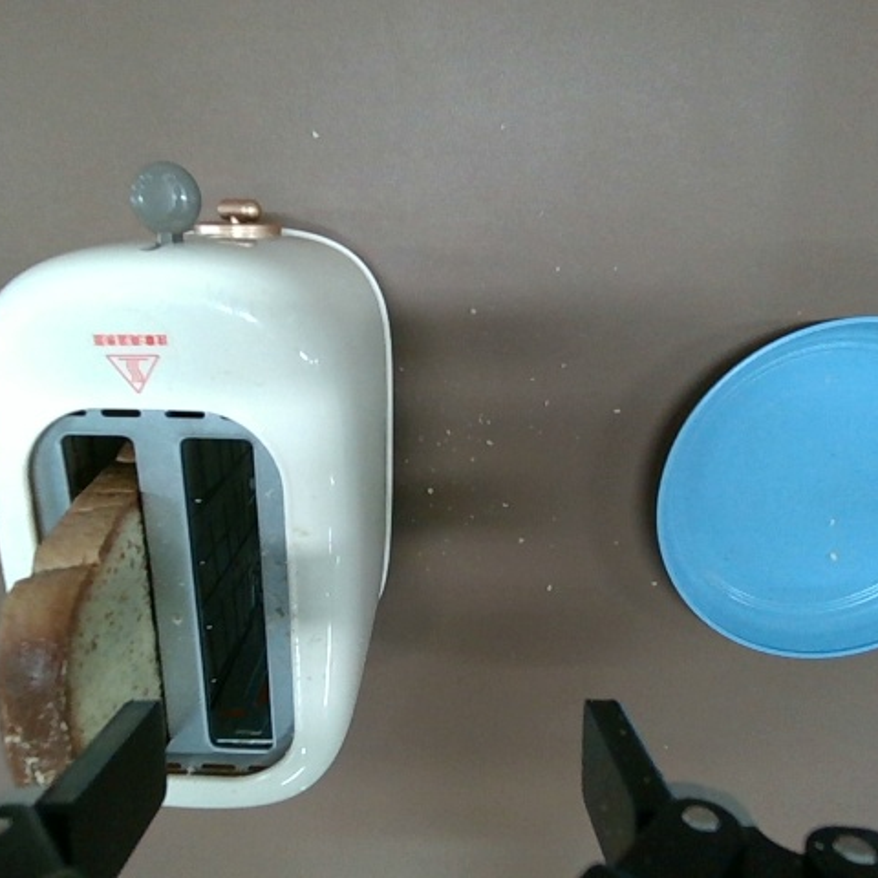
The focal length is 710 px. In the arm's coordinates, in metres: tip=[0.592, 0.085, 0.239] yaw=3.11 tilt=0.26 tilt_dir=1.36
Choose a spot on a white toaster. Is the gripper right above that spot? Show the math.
White toaster: at (222, 346)
Where the gripper would land: (422, 410)
Gap right in the picture ≈ -0.056 m
Gap up in the picture ≈ 0.069 m
Picture right, in the arm's axes = (cos(yaw), sin(yaw)) = (cos(3.11), sin(3.11)) = (-1.000, 0.032)
Picture up, in the arm's axes = (-sin(yaw), cos(yaw)) = (-0.032, -1.000)
Move = gap right × picture right + gap up × picture up = -0.056 × (-1.000, 0.032) + 0.069 × (-0.032, -1.000) = (0.054, -0.071) m
Goal = tip + move = (0.592, 0.085) + (0.054, -0.071) = (0.646, 0.014) m
Length of the move = √(0.054² + (-0.071)²) = 0.089 m
Lined up (within 0.02 m)? 0.089 ≥ 0.02, so no
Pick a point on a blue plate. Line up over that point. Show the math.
Blue plate: at (831, 480)
Where the gripper would land: (422, 410)
Gap right in the picture ≈ 0.230 m
Gap up in the picture ≈ -0.042 m
Picture right, in the arm's axes = (cos(yaw), sin(yaw)) = (cos(3.11), sin(3.11)) = (-1.000, 0.032)
Picture up, in the arm's axes = (-sin(yaw), cos(yaw)) = (-0.032, -1.000)
Move = gap right × picture right + gap up × picture up = 0.230 × (-1.000, 0.032) + (-0.042) × (-0.032, -1.000) = (-0.229, 0.049) m
Goal = tip + move = (0.592, 0.085) + (-0.229, 0.049) = (0.363, 0.134) m
Length of the move = √((-0.229)² + 0.049²) = 0.234 m
Already lined up (within 0.02 m)? 0.234 ≥ 0.02, so no
